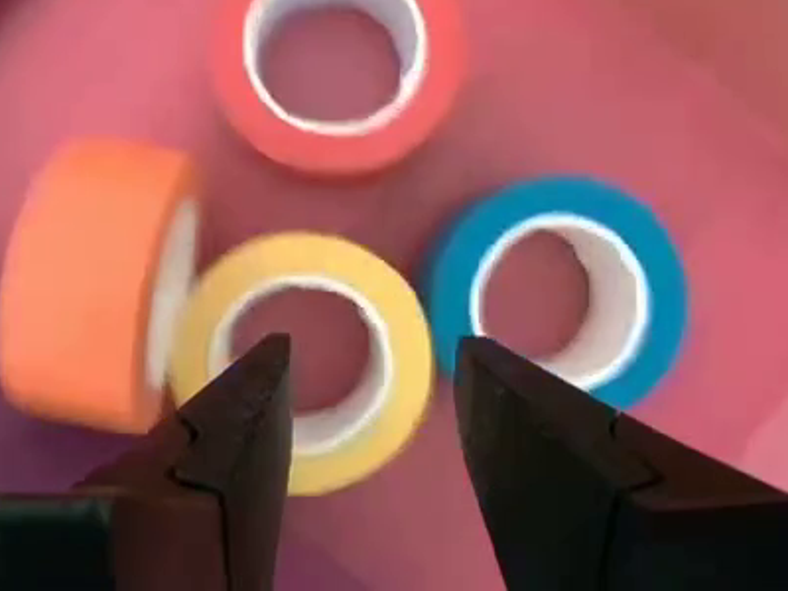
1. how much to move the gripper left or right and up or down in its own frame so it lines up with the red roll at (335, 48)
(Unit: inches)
To center the red roll at (335, 48) on the tool axis, the gripper moves 0.1 in to the left and 1.8 in up.
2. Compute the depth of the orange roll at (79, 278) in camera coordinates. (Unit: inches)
Estimated at 5.1 in.
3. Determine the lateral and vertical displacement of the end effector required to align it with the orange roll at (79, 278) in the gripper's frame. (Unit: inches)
2.2 in to the left and 0.2 in up, then it's aligned.
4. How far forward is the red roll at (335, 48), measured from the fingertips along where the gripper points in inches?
Close to 3.3 in.
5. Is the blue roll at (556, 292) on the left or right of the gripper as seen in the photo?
Right for the blue roll at (556, 292).
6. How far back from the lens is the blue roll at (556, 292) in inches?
Roughly 6.9 in.
